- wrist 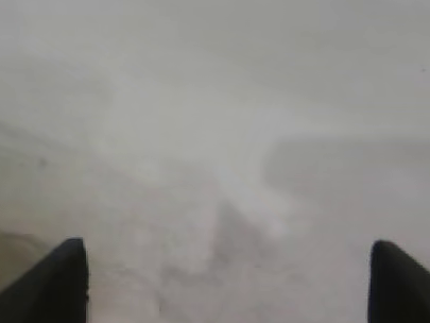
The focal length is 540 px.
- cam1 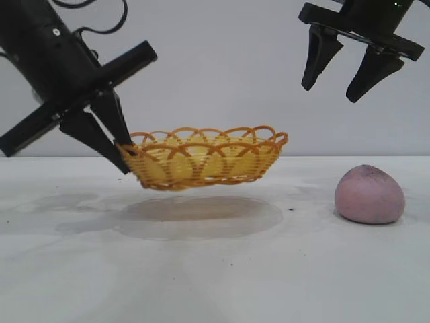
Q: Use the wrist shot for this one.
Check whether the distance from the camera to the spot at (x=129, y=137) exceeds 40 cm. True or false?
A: False
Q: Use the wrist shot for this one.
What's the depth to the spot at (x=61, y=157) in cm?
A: 30.7
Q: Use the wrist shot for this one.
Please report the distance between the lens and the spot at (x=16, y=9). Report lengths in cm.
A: 32.8
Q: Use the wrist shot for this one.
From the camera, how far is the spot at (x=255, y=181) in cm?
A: 27.6
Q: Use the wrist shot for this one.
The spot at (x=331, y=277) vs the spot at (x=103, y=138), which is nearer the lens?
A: spot at (x=331, y=277)
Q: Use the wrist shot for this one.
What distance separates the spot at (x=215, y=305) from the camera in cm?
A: 27.3
